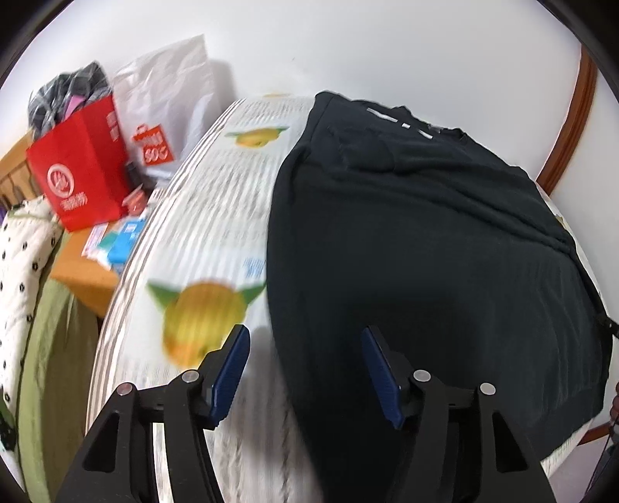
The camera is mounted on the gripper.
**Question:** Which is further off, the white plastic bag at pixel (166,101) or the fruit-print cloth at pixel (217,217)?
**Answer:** the white plastic bag

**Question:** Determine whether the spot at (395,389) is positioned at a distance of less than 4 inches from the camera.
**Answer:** yes

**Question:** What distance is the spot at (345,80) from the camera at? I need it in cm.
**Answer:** 39.1 centimetres

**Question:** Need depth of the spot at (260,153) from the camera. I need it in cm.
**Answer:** 24.7 centimetres

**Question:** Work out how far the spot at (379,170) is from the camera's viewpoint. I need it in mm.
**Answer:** 230 millimetres

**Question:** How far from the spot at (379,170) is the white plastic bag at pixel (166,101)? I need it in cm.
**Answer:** 39.4 centimetres

